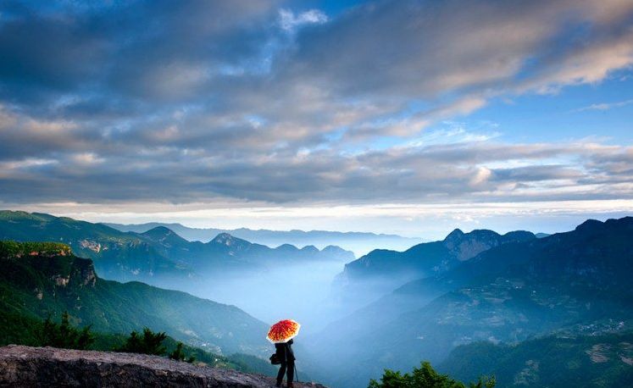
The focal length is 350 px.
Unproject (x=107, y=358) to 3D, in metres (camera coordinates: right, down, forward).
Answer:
(-12.82, 10.10, 21.39)

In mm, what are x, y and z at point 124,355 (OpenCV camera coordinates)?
(-12635, 10603, 22938)

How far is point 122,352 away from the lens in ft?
80.5

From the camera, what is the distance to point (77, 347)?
49.8m

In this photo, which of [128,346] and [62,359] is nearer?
[62,359]

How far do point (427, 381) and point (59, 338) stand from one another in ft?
165

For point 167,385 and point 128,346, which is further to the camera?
point 128,346

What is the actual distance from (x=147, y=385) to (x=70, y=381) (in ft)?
14.5

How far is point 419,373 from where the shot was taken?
29.1m

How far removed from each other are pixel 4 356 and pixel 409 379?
27.9m

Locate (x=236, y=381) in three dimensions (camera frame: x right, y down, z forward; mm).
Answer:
(-4722, 11128, 20703)

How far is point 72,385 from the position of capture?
20297mm

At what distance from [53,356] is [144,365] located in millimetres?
5579

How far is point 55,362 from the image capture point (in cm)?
2064

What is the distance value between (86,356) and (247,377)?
9.95m

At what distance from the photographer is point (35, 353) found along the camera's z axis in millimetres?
21188

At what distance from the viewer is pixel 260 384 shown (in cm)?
2094

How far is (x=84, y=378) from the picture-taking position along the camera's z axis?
800 inches

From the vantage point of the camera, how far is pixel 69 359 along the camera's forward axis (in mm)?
20672

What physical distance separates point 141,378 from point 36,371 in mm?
6091
